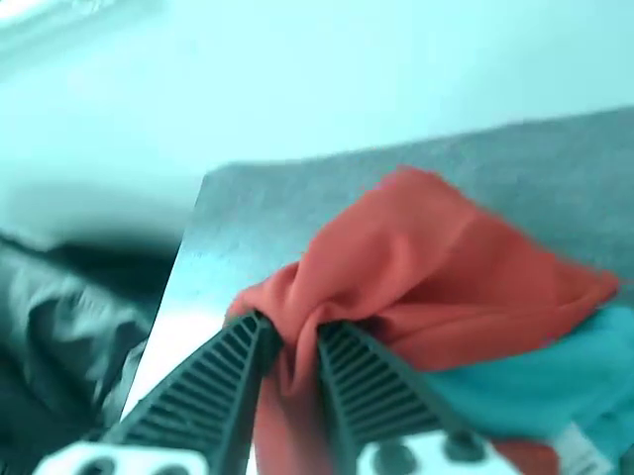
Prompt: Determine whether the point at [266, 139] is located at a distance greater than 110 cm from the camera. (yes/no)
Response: No.

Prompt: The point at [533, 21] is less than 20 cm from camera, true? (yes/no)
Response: No.

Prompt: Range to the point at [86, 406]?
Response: 57.7 cm.

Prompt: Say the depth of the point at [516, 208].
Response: 38.2 cm.

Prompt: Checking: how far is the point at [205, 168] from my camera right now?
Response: 61.7 cm.

